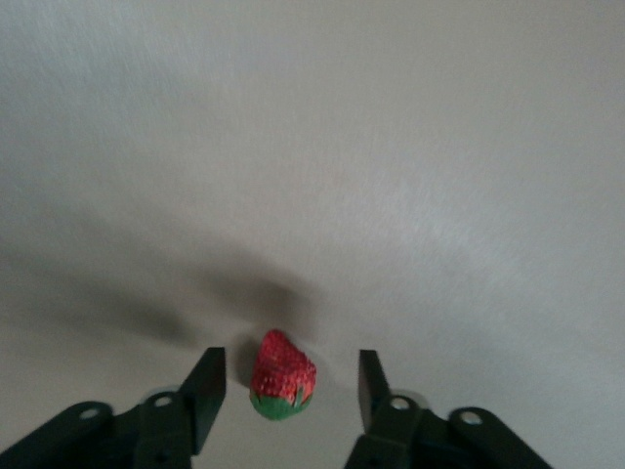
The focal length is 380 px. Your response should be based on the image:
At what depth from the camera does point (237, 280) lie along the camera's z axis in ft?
0.582

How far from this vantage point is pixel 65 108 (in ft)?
0.502

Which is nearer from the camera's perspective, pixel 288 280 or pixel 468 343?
pixel 288 280

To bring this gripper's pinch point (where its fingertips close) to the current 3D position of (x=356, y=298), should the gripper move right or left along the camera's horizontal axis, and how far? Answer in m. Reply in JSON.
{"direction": "right", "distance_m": 0.031}

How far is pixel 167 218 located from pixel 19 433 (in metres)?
0.123

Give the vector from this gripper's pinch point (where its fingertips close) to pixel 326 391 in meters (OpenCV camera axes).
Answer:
(0.016, 0.017, 0.031)

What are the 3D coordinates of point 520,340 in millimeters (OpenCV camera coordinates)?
(114, 57, 209)

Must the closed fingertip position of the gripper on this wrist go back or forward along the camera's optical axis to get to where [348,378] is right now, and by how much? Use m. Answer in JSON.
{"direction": "forward", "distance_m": 0.032}

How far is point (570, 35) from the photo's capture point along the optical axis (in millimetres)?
181

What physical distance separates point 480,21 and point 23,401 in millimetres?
273

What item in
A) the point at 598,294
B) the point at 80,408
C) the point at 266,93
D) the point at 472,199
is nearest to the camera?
the point at 80,408

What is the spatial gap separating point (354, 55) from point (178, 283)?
0.427 ft

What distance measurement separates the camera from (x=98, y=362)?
0.174 meters

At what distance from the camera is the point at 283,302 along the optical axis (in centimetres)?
18.3

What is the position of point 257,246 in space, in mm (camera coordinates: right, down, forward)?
(-27, 4, 176)

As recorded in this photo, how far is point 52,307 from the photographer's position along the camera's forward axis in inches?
6.56

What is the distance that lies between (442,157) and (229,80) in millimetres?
104

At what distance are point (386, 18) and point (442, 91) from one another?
0.041m

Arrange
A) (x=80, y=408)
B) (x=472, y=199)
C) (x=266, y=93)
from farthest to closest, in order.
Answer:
(x=472, y=199) > (x=266, y=93) > (x=80, y=408)

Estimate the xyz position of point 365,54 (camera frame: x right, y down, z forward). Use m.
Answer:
(0.022, -0.082, 0.168)

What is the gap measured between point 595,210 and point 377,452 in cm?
18.9

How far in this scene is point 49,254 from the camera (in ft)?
0.533

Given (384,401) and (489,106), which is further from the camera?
(489,106)

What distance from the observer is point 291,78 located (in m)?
0.164

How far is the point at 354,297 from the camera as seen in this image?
0.188 m

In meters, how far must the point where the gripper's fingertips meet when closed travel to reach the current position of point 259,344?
0.029

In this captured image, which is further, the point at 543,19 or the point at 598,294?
the point at 598,294
